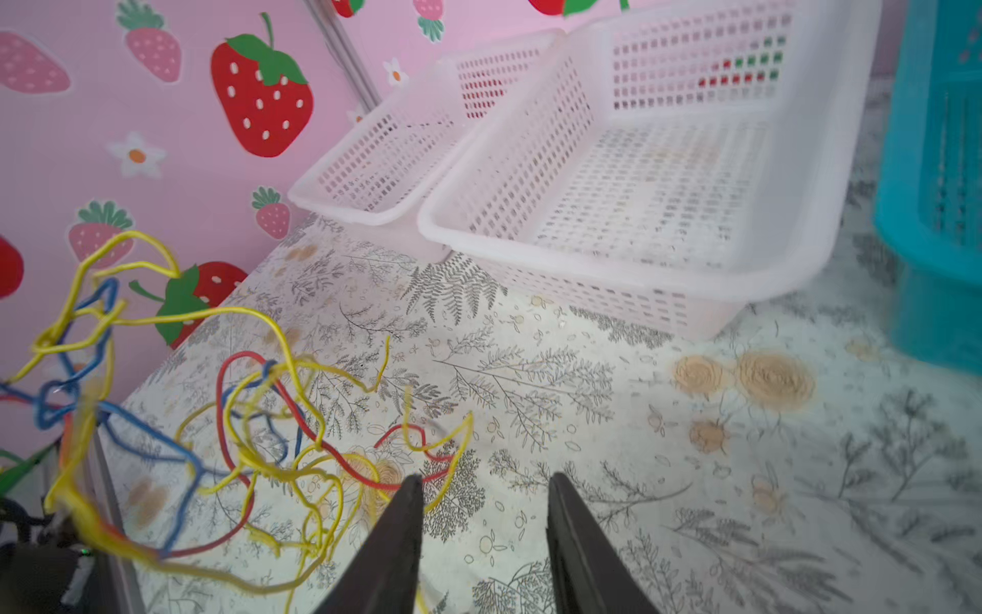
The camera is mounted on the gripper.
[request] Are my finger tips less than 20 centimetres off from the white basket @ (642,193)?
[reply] No.
